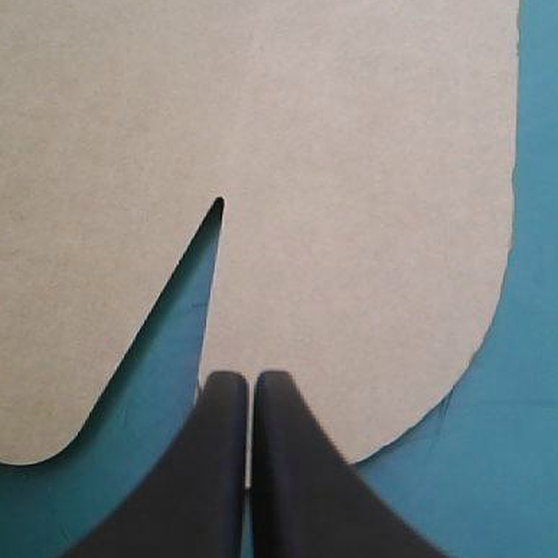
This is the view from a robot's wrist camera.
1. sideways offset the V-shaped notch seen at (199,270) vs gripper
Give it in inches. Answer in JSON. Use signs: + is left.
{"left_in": 0.6}
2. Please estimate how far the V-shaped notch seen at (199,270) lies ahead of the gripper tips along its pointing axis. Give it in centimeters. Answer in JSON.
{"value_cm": 11.8}
